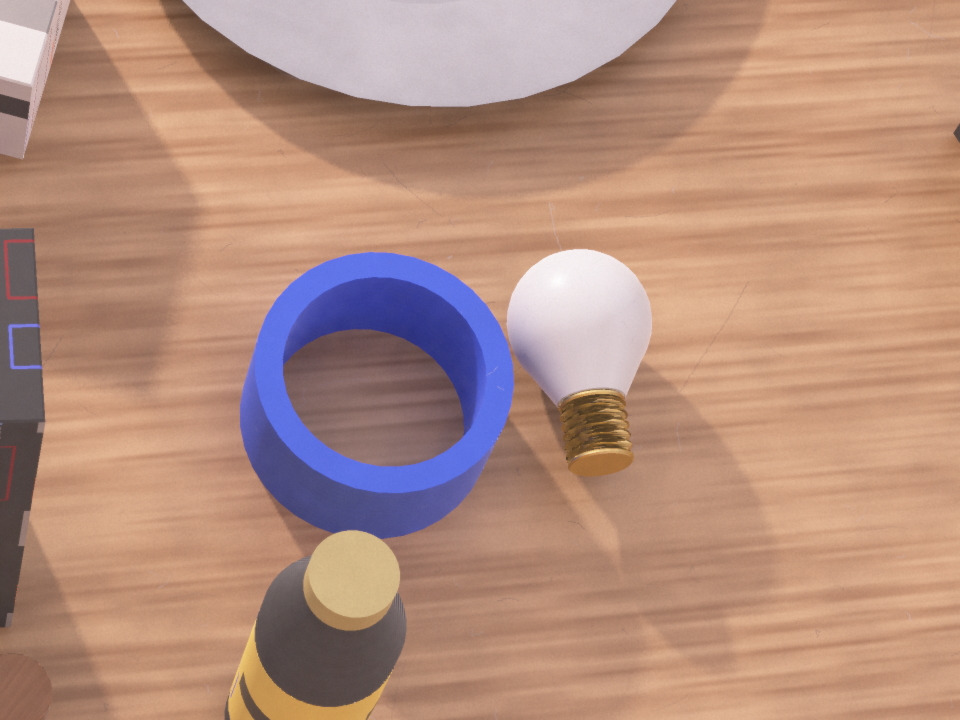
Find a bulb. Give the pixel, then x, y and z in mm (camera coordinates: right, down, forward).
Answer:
(583, 349), at (39, -4, 1281)

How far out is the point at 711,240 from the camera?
1363mm

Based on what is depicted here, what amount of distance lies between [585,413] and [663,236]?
0.358ft

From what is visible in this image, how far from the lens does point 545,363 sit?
128.7cm

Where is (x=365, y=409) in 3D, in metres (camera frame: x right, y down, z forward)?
(-0.044, 0.019, 1.307)

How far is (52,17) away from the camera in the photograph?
1281mm

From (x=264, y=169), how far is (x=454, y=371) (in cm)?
11.2

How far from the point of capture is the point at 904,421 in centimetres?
134.6

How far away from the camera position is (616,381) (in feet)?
4.22

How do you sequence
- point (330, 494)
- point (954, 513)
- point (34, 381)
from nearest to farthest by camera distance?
point (34, 381) < point (330, 494) < point (954, 513)

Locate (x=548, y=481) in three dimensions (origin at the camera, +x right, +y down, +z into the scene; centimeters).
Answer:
(2.6, 4.6, 130.9)

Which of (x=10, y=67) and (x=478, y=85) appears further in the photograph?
(x=478, y=85)

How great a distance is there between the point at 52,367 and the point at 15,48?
0.12 m

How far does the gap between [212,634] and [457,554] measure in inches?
3.88

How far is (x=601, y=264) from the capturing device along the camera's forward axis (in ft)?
4.24

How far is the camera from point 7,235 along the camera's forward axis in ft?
3.58

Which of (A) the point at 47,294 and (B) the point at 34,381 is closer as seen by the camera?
(B) the point at 34,381

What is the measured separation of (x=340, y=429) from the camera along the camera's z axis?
130.2 centimetres
